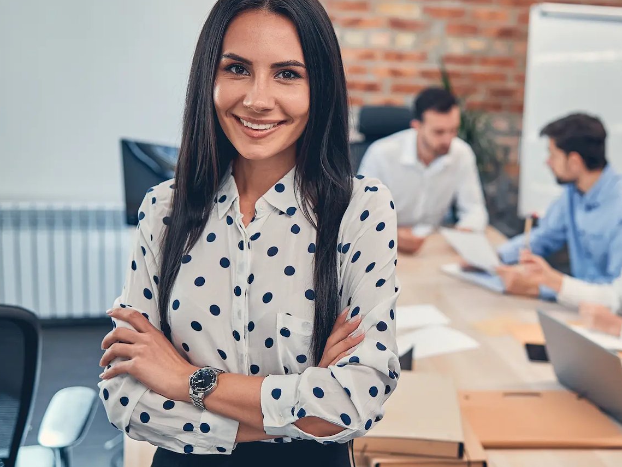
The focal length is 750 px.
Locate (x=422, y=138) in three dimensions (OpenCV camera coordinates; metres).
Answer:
(0.53, -0.45, 3.52)

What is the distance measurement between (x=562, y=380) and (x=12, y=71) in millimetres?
3297

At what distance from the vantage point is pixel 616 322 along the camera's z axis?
6.70ft

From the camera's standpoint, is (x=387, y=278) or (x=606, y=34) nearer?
(x=387, y=278)

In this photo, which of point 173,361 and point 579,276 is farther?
point 579,276

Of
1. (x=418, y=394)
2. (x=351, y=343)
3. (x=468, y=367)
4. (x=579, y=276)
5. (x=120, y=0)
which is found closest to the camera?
(x=351, y=343)

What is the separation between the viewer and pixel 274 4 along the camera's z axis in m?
1.02

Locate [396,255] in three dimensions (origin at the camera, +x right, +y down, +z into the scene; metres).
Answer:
(0.12, 0.03, 1.07)

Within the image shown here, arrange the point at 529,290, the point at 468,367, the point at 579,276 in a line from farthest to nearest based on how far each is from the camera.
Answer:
1. the point at 579,276
2. the point at 529,290
3. the point at 468,367

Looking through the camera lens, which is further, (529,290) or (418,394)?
(529,290)

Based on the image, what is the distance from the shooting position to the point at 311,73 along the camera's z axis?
103cm

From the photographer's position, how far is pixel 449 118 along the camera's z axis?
340 cm

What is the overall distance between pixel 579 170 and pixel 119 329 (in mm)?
2274

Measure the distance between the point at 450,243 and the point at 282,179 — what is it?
220 centimetres

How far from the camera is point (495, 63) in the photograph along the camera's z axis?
4352 millimetres

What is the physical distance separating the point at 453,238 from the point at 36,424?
185 cm

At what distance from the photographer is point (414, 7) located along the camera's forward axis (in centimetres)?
424

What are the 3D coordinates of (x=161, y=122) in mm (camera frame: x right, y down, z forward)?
(-792, -597, 4136)

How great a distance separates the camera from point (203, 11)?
13.2 ft

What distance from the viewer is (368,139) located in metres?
4.02

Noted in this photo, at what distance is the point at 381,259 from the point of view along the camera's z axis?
42.0 inches

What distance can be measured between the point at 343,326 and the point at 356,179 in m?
0.22

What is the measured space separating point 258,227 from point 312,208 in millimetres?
82
